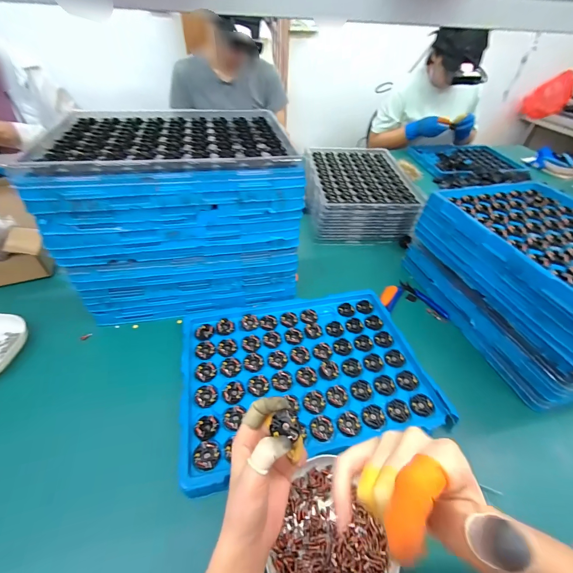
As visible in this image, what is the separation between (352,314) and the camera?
53.9cm

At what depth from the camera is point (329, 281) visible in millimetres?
870

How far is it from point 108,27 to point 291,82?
943 millimetres

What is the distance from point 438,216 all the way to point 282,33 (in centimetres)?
124.4

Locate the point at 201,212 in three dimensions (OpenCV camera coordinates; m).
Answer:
(-0.123, -0.107, 0.410)

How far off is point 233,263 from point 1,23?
3.417 feet

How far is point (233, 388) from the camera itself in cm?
41.9

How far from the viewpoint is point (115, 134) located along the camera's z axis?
1.509ft

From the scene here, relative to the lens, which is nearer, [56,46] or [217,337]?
[217,337]

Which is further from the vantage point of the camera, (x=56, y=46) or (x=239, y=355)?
(x=56, y=46)

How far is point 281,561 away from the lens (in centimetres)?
28.8

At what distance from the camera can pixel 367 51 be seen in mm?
1345

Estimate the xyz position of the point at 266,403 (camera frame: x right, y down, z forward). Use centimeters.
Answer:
(-2.0, 12.0, 29.1)

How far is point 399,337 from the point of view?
493 mm

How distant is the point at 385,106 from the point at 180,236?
1.261 meters

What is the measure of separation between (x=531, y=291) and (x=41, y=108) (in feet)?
4.642

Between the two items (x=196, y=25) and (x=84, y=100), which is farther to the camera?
(x=196, y=25)

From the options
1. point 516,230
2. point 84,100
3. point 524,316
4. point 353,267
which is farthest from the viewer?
point 84,100

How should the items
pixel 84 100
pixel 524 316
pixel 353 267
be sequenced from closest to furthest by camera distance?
1. pixel 524 316
2. pixel 353 267
3. pixel 84 100

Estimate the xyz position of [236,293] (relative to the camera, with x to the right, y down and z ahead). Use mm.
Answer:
(-92, 13, 528)

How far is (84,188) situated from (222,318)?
27.7 cm

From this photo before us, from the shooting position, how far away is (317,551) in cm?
29.8

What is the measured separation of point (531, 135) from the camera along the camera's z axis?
208.5cm
